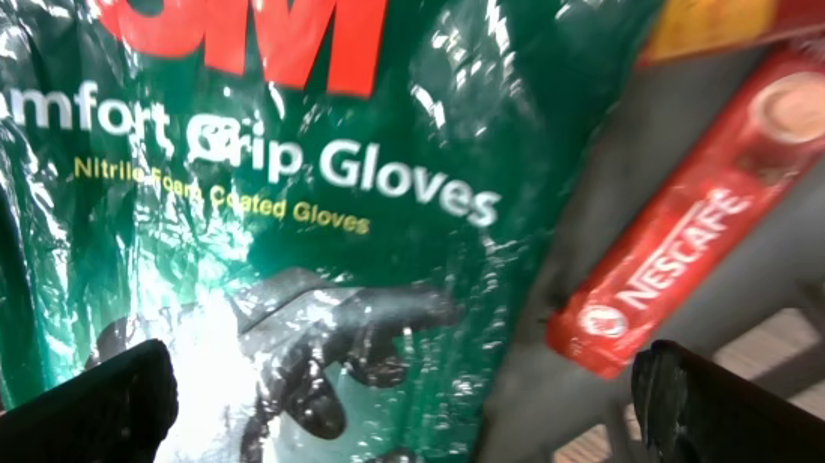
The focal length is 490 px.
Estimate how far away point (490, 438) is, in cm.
20.6
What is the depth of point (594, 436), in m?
0.180
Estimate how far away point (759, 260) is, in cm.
14.4
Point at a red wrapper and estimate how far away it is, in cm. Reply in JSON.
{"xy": [819, 80], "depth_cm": 12.0}
